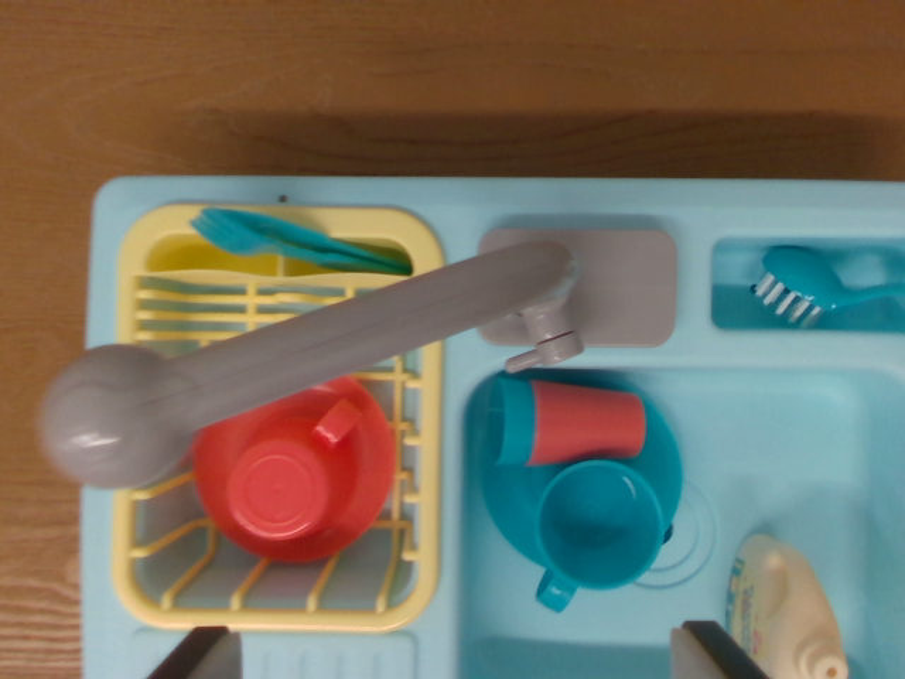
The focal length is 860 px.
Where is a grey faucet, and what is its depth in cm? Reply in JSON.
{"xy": [123, 410], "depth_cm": 18.4}
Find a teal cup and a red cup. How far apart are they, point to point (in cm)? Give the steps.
Teal cup: pixel (598, 529), depth ≈ 43.2 cm
Red cup: pixel (293, 474), depth ≈ 38.2 cm
Offset across the image ≈ 14.7 cm
Depth offset = 43.2 − 38.2 = 5.0 cm
Distance = √(offset across the image² + depth offset²) = √(14.7² + 5.0²) = 15.5 cm
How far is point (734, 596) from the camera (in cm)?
41.7
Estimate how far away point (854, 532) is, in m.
0.430
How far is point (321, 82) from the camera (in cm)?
48.1
